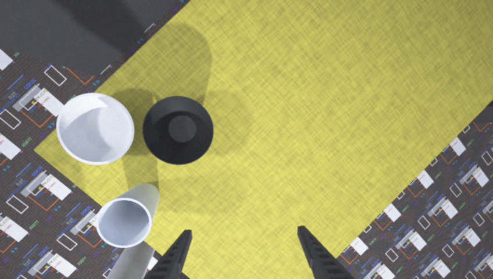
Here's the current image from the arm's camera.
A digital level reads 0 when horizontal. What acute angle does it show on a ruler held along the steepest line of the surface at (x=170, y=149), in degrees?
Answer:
57
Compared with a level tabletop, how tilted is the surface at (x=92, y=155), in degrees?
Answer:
67
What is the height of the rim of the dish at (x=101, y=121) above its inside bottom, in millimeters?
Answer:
42
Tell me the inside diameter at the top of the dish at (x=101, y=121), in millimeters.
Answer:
113
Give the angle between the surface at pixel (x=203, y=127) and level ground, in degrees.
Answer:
57
